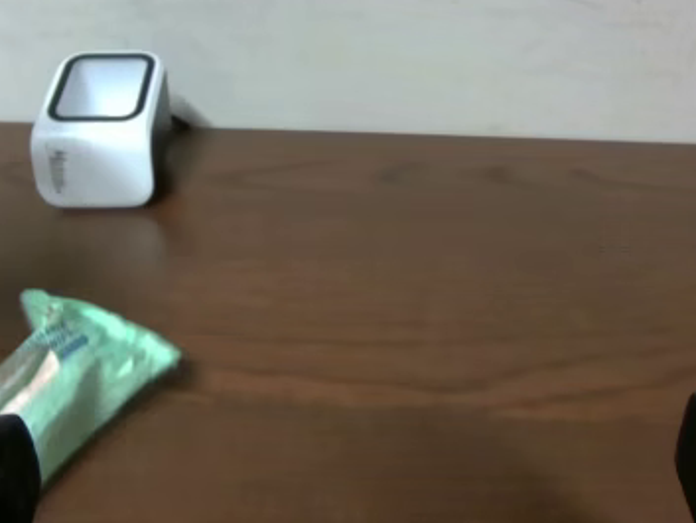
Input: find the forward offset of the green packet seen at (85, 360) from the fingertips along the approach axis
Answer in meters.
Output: 0.154 m.
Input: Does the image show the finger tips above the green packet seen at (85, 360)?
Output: No.
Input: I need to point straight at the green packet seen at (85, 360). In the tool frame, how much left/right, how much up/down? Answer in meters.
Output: Left: 0.111 m, then down: 0.093 m.
